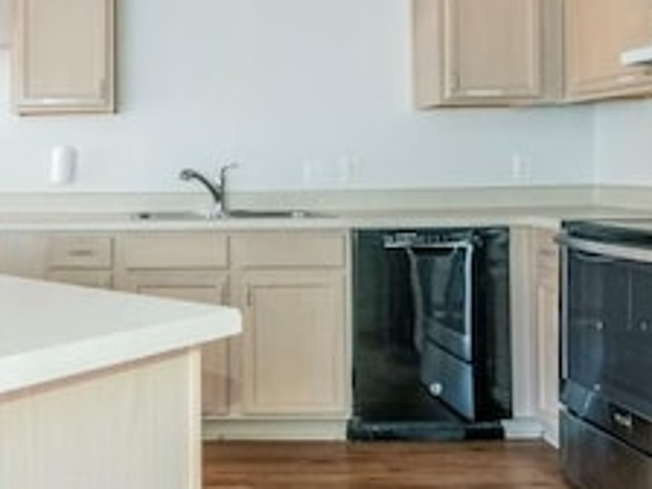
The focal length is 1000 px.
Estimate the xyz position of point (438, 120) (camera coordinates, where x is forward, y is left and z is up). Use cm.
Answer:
(454, -52, 57)

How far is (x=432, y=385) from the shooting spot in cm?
399

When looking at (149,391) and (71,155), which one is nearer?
(149,391)

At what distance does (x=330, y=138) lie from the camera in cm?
459

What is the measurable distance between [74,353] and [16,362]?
0.07 m

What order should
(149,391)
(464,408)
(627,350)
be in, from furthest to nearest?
(464,408) > (627,350) > (149,391)

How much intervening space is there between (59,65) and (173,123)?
1.75 ft

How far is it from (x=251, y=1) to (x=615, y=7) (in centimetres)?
172

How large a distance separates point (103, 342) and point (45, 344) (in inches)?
2.6

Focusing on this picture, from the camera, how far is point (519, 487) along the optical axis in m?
3.37

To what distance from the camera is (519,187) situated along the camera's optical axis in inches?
178

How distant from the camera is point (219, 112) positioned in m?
4.61

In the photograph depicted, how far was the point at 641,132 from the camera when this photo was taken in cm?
406

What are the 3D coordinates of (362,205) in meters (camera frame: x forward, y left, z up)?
(4.56, -0.18, 0.18)

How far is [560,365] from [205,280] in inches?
57.3

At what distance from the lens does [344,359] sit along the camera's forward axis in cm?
405

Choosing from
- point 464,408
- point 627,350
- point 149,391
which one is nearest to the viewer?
point 149,391

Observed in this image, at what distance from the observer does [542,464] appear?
11.9 feet

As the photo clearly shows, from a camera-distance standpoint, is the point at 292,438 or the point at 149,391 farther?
the point at 292,438

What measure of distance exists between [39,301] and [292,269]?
2.61m

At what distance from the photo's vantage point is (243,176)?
4610mm

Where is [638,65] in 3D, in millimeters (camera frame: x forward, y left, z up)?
(3300, -1067, 610)

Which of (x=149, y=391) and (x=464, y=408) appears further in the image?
(x=464, y=408)
